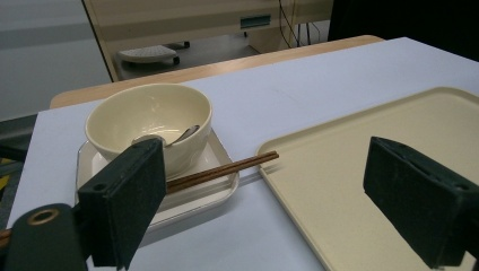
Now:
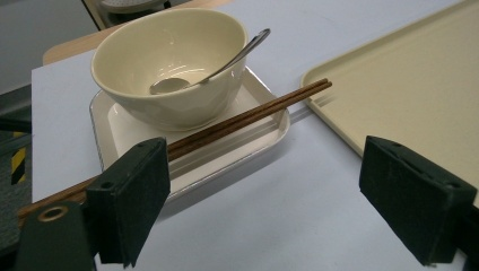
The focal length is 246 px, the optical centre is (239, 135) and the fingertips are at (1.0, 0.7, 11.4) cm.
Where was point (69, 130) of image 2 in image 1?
[56, 168]
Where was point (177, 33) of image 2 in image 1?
[161, 100]
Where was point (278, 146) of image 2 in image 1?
[227, 202]
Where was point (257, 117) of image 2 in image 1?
[212, 177]
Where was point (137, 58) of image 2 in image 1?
[125, 117]
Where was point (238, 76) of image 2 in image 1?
[199, 142]
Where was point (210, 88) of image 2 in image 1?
[174, 150]
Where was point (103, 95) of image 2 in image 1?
[90, 144]
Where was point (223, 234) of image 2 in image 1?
out of view
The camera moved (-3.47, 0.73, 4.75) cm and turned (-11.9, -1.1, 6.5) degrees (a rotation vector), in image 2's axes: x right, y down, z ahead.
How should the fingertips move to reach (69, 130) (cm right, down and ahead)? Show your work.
In image 1: (56, 168)
Lens distortion: small
With the camera's turn undone = (56, 168) rotated by (11.9, 1.1, -6.5) degrees = (68, 136)
Parallax in y = 136 − 130 = 6 px, too small to triangulate
Depth by eye ≈ 23.8 cm
Right of the camera ≈ -16.7 cm
Down from the camera ≈ -0.5 cm
From the fingertips = (right, down, depth) − fingertips = (-16.7, -0.5, 23.8) − (1.0, 0.7, 11.4) = (-17.7, -1.2, 12.4) cm
Between the fingers? no
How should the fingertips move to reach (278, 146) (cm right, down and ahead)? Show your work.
In image 1: (227, 202)
Lens distortion: small
With the camera's turn undone = (227, 202) rotated by (11.9, 1.1, -6.5) degrees = (237, 150)
Parallax in x = 237 − 278 = -41 px
Pixels from centre = 237 − 239 = -2 px
Depth = (focal length × move right − pixels from centre × move ahead) ÷ parallax = (246 × (-3.47) − (-2) × 4.75) ÷ (-41) = (-853.62 − (-9.5)) ÷ (-41) = -844.12 ÷ (-41) = 20.6 cm
Right of the camera = (x − centre x) × depth ÷ focal length = (278 − 239) × 20.6 ÷ 246 = 3.3 cm
Down from the camera = (y − centre y) × depth ÷ focal length = (146 − 135) × 20.6 ÷ 246 = 0.9 cm
From the fingertips = (right, down, depth) − fingertips = (3.3, 0.9, 20.6) − (1.0, 0.7, 11.4) = (2.3, 0.2, 9.2) cm
Between the fingers? no
